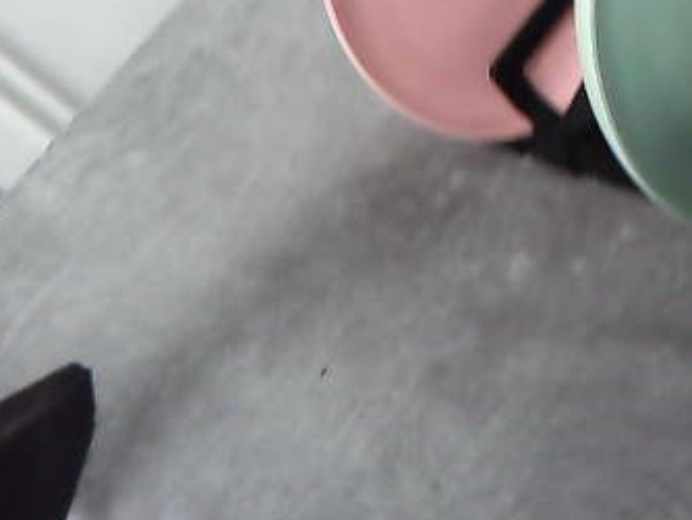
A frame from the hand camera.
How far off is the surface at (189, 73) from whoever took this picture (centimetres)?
83.6
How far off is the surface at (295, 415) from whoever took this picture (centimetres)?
53.7
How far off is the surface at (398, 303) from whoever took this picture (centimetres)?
53.5
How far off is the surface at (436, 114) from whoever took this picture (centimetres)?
49.3
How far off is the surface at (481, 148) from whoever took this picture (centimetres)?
56.5
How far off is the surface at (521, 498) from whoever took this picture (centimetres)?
42.0
